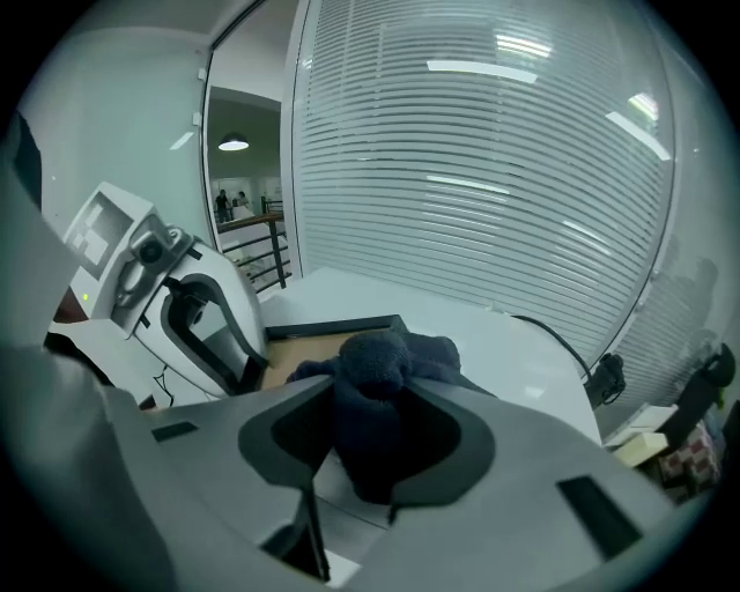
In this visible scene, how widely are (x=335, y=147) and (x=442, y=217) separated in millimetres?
340

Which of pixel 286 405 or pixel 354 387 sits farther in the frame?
pixel 354 387

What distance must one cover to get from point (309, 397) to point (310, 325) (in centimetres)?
9.9

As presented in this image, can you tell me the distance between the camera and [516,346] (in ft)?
0.57

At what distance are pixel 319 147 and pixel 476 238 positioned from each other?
0.48m

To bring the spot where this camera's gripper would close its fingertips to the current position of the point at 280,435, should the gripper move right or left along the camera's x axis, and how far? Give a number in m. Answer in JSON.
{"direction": "left", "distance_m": 0.027}

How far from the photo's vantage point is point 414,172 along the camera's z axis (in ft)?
1.15

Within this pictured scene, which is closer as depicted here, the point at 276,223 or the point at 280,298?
the point at 280,298

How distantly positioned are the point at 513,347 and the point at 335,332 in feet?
0.68

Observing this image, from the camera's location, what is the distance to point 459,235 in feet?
1.20

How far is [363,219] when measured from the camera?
443mm

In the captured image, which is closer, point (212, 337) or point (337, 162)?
point (212, 337)

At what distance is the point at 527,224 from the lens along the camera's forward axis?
0.29m

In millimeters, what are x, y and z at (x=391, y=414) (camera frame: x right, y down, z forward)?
(10, 65, 81)

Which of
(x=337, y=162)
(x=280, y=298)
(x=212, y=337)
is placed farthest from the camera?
(x=337, y=162)

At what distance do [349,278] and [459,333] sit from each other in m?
0.19

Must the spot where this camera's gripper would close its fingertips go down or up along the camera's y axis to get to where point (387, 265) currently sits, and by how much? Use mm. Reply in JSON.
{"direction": "up", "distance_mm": 125}

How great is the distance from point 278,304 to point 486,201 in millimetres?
443

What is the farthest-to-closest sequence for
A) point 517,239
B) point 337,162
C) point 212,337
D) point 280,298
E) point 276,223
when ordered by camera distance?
point 276,223
point 337,162
point 517,239
point 280,298
point 212,337

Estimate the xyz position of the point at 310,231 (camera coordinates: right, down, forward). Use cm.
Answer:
(-19.5, -19.2, 52.4)

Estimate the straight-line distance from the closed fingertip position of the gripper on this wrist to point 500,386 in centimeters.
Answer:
13.9

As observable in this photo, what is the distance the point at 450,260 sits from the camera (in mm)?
395

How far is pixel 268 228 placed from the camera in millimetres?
1492

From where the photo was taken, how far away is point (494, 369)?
15.0cm

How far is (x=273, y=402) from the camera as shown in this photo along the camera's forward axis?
0.202 ft

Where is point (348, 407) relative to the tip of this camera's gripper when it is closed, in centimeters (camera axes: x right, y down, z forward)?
(-0.5, 0.7, -2.6)

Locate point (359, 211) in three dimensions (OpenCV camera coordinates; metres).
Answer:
(-0.034, -0.215, 0.439)
